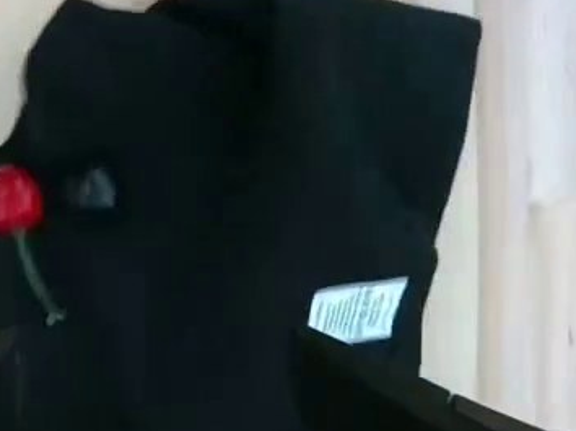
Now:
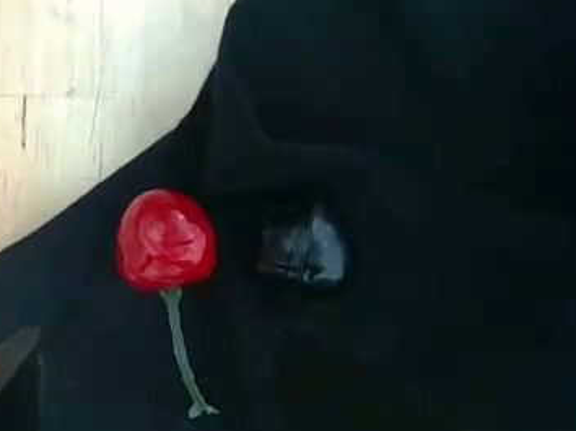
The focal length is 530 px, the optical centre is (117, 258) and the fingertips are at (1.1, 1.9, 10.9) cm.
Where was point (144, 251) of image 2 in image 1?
out of view
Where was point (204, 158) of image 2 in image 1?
[28, 145]
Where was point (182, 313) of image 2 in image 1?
[27, 243]
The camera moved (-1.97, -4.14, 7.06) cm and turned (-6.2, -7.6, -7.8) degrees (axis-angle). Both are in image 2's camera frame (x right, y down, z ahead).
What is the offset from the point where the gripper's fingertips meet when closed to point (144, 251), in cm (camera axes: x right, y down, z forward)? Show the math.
Match in image 1: out of view, so can't triangulate
Depth ~ 12.2 cm
Right of the camera = (x - centre x) * depth / focal length = (144 - 117) * 12.2 / 530 = 0.6 cm
Down from the camera = (y - centre y) * depth / focal length = (251 - 258) * 12.2 / 530 = -0.2 cm
From the fingertips = (right, down, depth) - fingertips = (0.6, -0.2, 12.2) - (1.1, 1.9, 10.9) = (-0.5, -2.1, 1.3) cm
If I closed now, would that point be between the fingertips? no
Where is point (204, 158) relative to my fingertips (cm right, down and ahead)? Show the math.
Match in image 1: (28, 145)
Lens distortion: small
Corrected for the turn = (28, 145) rotated by (6.2, 7.6, 7.8) degrees = (118, 79)
Disparity in x = 118 - 204 = -86 px
Pixels from centre = 118 - 117 = 1 px
Depth = (focal length * move right - pixels from centre * move ahead) / disparity = (530 * (-1.97) - 1 * 7.06) / (-86) = (-1044.1 - 7.06) / (-86) = -1051.16 / (-86) = 12.2 cm
Right of the camera = (x - centre x) * depth / focal length = (204 - 117) * 12.2 / 530 = 2.0 cm
Down from the camera = (y - centre y) * depth / focal length = (158 - 258) * 12.2 / 530 = -2.3 cm
From the fingertips = (right, down, depth) - fingertips = (2.0, -2.3, 12.2) - (1.1, 1.9, 10.9) = (0.9, -4.2, 1.3) cm
If I closed now, would that point be between the fingertips? no
